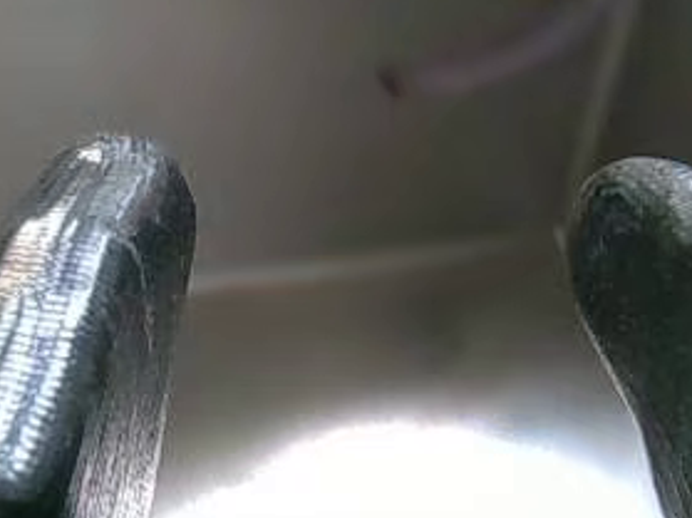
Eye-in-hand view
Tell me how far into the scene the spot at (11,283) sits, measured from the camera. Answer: 2.7 in.
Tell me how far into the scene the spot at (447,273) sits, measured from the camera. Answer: 23.7 in.
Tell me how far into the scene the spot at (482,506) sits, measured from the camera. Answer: 19.1 in.
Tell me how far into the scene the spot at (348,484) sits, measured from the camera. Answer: 19.0 in.
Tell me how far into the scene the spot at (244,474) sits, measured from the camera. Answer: 18.8 in.
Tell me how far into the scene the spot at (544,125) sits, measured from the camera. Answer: 22.8 in.
